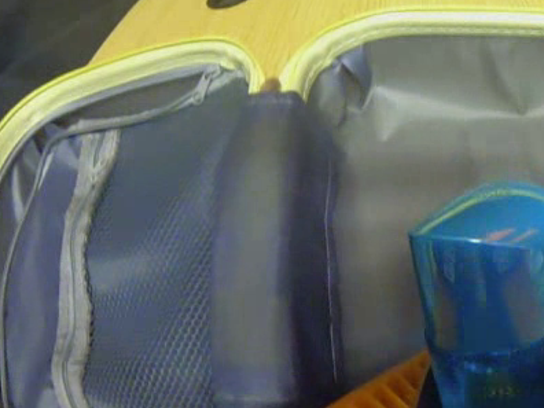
[request] Distance between the spot at (x=348, y=247) and the spot at (x=514, y=324) please
a: 7.1 cm b: 12.1 cm
[reply] b
[request] Is it the spot at (x=443, y=393) or the spot at (x=526, y=216) that's closer to the camera?
a: the spot at (x=526, y=216) b: the spot at (x=443, y=393)
[reply] a
[request] Judging from the image, how far is the spot at (x=429, y=144) from the spot at (x=320, y=19)?
a: 13.8 cm b: 19.6 cm
[reply] b
[request] I'd like the distance from the camera to the spot at (x=257, y=243).
a: 22.3 cm b: 15.8 cm
[reply] b
